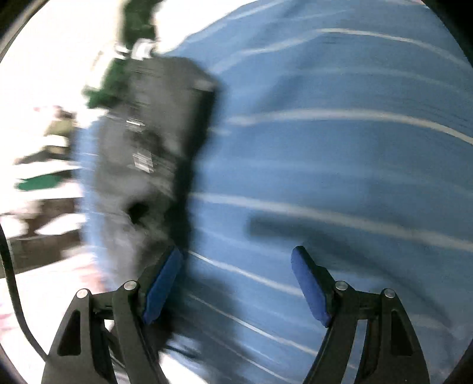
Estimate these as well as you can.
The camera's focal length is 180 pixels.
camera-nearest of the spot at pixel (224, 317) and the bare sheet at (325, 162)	the bare sheet at (325, 162)
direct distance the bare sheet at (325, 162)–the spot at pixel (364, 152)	0.032 metres
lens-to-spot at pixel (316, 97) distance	0.115 metres
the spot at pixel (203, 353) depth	0.225 metres
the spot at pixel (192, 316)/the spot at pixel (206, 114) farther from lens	the spot at pixel (192, 316)
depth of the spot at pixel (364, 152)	0.100 metres
